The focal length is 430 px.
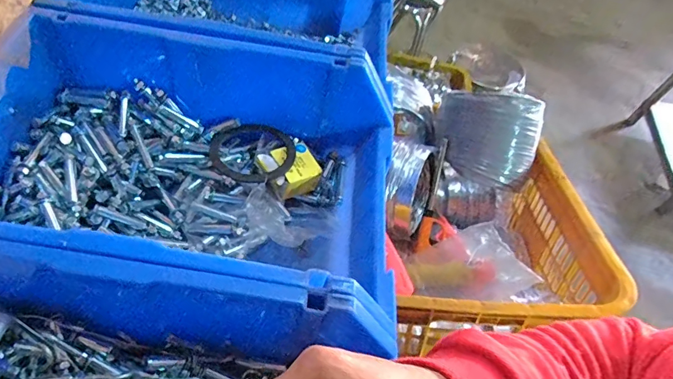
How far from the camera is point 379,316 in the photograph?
35.9 cm

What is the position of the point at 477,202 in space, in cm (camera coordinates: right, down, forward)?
(27.0, 2.8, 89.2)

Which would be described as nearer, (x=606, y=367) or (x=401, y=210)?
(x=606, y=367)

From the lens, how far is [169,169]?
527 mm

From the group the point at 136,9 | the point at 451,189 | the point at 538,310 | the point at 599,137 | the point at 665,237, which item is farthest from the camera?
the point at 599,137

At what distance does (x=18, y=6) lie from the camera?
1.055 ft

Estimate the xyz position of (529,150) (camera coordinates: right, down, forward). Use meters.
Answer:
(0.306, -0.060, 0.751)

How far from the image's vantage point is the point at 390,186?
69.9 cm

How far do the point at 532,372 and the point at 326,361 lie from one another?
0.477 ft

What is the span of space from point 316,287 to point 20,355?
0.28 meters

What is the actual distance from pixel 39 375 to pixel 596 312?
0.58 m

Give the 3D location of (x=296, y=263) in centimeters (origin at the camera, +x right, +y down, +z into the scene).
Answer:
(-5.0, 8.9, 50.8)

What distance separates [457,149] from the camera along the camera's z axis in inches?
29.42

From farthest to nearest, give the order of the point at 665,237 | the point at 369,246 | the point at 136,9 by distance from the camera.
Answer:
the point at 665,237
the point at 136,9
the point at 369,246

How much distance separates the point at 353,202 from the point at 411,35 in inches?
69.68

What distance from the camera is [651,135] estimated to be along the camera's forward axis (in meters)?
2.34

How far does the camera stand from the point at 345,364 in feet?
0.74

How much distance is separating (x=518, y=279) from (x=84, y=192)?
0.60m

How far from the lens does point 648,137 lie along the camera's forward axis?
2339mm

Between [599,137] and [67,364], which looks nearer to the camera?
[67,364]

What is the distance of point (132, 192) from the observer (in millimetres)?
489

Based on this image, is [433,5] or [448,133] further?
[433,5]

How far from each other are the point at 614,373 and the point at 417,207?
504 mm
